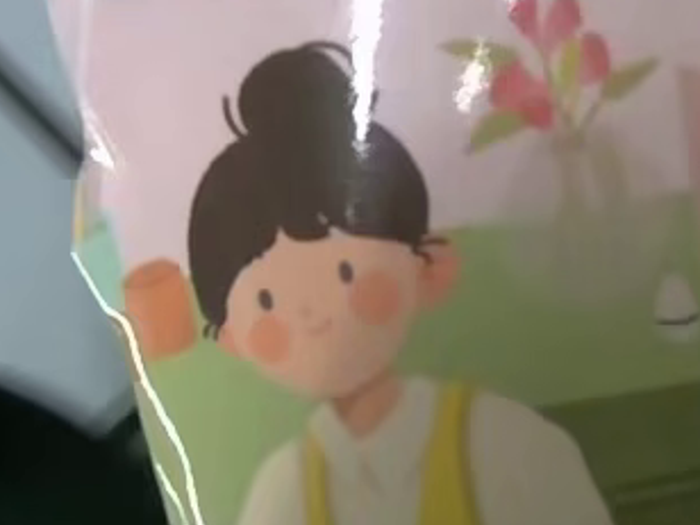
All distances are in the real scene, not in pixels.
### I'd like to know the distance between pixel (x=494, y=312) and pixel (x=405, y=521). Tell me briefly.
About 0.6 inches apart.

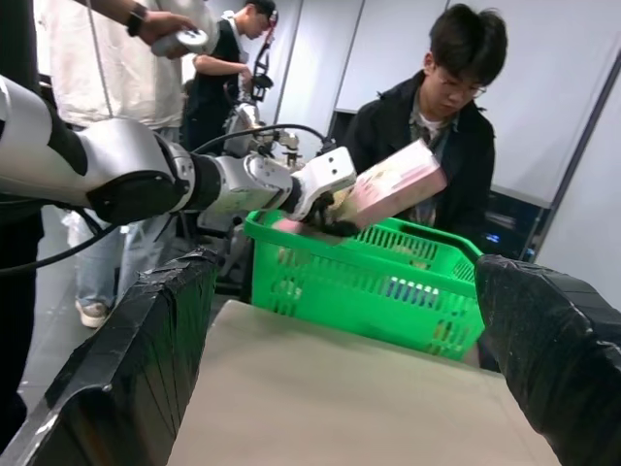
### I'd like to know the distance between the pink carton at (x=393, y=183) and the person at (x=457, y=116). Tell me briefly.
About 22.0 inches apart.

